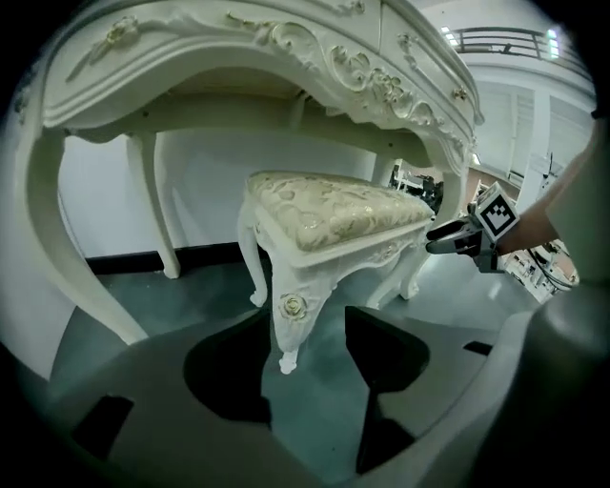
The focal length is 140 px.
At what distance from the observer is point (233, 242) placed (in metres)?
0.578

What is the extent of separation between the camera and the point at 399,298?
56.0 cm

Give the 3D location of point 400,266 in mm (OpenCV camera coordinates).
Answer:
(247, 71, 357)

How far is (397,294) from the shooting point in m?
0.576

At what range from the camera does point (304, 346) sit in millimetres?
382

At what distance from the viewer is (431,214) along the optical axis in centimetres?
27.2

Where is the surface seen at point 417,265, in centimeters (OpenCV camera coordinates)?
(42.3, 9.9, 49.1)

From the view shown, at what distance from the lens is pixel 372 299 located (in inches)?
18.16

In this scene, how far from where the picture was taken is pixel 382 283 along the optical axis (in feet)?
1.384

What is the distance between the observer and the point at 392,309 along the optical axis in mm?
514

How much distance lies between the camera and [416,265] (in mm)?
496
